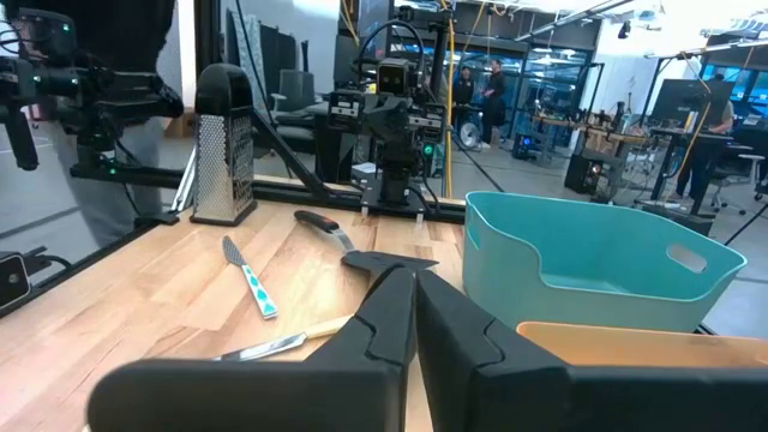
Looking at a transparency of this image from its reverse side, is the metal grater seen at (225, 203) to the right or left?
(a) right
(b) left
(a)
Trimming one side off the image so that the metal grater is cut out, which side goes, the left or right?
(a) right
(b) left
(b)
